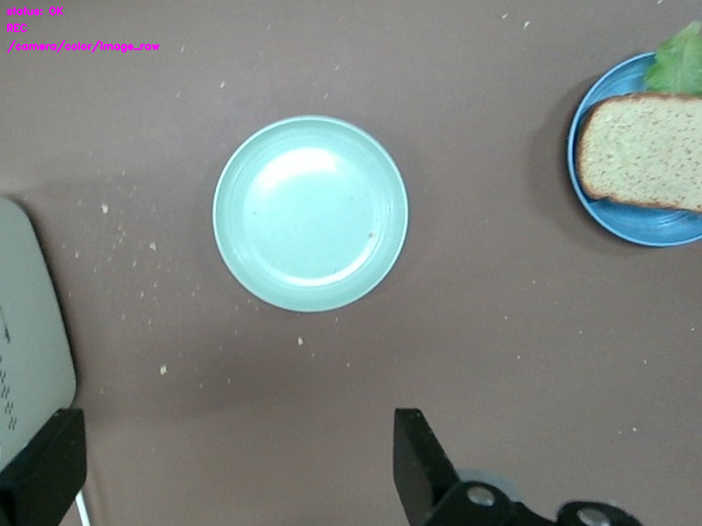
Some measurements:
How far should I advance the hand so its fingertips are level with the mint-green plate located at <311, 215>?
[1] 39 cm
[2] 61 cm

[1]

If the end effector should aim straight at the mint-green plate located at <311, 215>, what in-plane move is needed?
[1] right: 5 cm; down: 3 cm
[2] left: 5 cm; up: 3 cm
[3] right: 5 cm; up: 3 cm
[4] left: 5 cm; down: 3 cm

[3]

